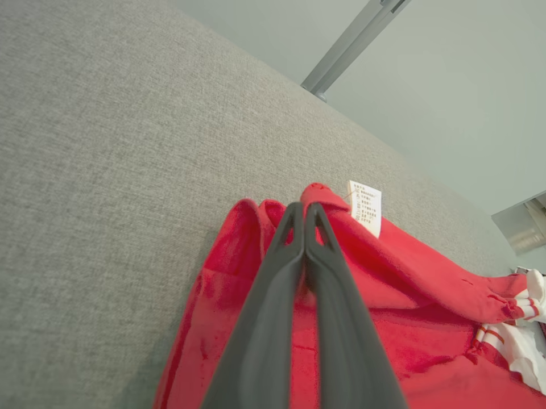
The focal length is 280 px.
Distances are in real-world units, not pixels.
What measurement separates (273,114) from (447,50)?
57.8cm

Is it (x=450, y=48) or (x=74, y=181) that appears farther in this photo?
(x=450, y=48)

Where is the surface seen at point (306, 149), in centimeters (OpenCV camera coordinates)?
(3.1, -5.1, 24.9)

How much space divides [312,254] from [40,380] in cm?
10.0

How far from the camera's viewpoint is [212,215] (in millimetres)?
160

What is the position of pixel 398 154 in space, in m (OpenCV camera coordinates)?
(0.196, -0.077, 0.412)

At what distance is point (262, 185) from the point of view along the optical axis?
0.632 feet

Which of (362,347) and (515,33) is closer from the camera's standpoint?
(362,347)

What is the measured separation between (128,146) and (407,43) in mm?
646

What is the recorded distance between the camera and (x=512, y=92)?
2.129ft

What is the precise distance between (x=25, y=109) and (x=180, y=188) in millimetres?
78

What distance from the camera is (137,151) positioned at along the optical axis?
154mm

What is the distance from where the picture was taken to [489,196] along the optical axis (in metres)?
1.00

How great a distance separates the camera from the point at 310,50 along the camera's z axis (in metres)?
0.58

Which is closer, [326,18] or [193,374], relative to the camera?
[193,374]

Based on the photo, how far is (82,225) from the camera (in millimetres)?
123

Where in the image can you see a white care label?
(365, 208)

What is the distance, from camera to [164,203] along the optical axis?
0.484ft
